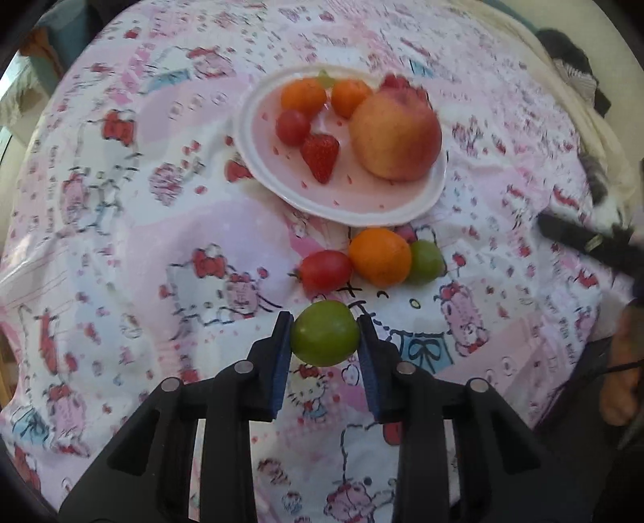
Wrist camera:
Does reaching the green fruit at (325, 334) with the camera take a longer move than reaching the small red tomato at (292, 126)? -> No.
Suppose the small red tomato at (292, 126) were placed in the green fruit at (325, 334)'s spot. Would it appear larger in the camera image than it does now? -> Yes.
